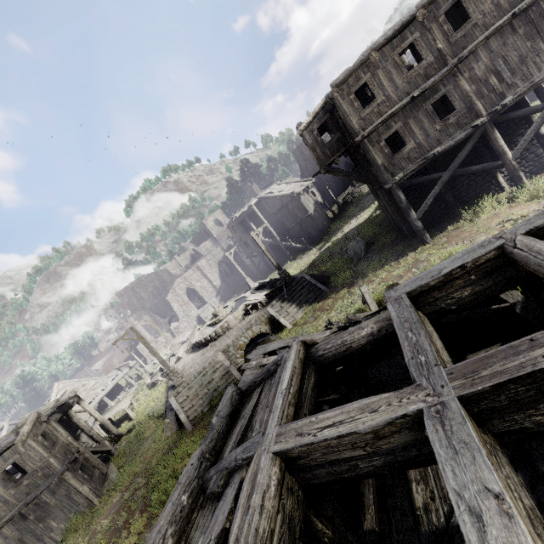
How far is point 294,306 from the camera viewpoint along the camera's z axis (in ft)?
60.7

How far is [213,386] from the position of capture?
645 inches

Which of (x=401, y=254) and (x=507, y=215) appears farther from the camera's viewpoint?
(x=401, y=254)

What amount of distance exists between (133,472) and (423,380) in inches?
711

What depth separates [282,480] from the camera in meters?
3.60

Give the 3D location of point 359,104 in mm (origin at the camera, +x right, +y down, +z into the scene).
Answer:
(4322, -8327, 13492)

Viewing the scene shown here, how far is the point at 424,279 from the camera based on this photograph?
4.98m

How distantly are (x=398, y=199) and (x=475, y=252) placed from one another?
10766 mm

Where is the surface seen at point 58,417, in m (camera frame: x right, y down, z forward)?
(-12.97, 8.84, 16.50)

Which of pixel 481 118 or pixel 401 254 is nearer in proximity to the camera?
pixel 481 118

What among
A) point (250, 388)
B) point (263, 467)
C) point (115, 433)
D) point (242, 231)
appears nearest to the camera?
point (263, 467)

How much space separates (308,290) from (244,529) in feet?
54.3

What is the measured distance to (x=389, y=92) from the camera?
43.0 feet

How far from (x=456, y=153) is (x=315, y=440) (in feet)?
57.1

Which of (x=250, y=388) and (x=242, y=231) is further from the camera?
(x=242, y=231)

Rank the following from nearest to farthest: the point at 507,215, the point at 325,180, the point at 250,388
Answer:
the point at 250,388, the point at 507,215, the point at 325,180

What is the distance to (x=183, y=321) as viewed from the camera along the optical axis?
136 ft

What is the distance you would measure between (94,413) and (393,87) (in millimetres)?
28199

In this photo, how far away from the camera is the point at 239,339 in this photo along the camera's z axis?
17891 mm

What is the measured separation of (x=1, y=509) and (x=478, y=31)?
102 feet

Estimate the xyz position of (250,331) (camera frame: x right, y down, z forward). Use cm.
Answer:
(-145, 400, 1814)

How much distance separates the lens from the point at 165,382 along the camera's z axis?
2706 cm

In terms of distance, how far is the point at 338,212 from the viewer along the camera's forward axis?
38969mm
